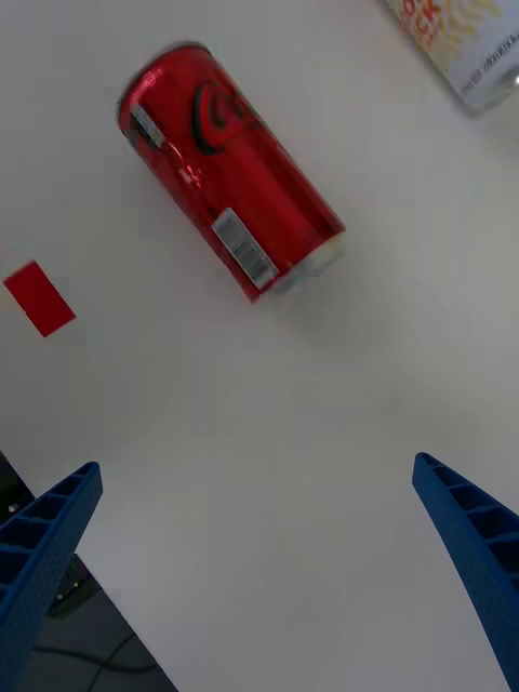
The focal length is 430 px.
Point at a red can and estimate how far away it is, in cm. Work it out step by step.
Position in the image: (229, 185)
Endpoints: (181, 208), (274, 136)
Size in pixels = sqrt((274 - 181)^2 + (208 - 136)^2) = 118 px
Physical size: about 4.8 cm
Depth = focal length * physical size / size in pixels = 430 * 4.8 / 118 = 17.5 cm
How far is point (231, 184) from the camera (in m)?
0.164
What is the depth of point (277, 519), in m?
0.212
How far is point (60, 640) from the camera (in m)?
1.012
